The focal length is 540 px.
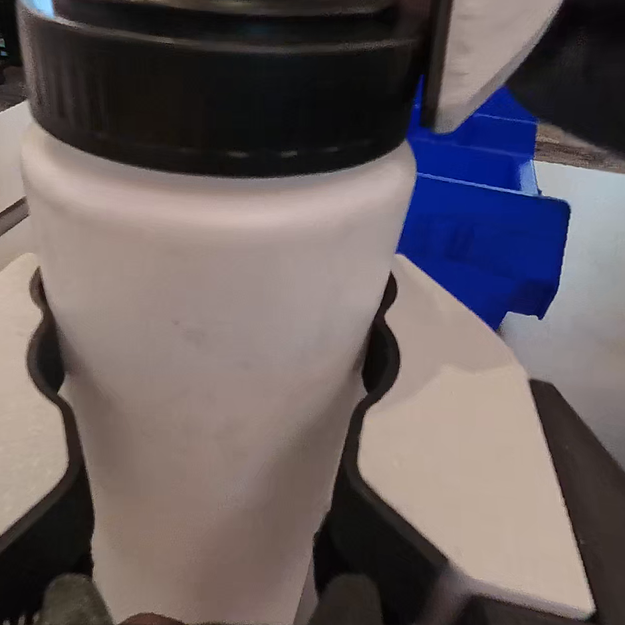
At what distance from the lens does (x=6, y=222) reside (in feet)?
1.280

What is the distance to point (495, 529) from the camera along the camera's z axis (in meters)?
0.071

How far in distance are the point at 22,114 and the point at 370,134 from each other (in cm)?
64.0

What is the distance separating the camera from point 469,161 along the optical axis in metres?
0.482

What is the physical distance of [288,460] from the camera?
108mm

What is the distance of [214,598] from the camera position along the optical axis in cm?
12.6

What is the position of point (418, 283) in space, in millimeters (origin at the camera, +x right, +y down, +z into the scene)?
(21, -6, 118)

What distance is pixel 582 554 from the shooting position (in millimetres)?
70

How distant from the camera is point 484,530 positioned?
0.070m

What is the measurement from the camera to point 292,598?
0.146 m

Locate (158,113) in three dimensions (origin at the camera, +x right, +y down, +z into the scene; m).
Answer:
(-0.020, -0.025, 0.065)

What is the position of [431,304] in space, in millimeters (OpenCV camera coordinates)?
(22, -2, 112)

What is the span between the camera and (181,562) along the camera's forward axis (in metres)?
0.119
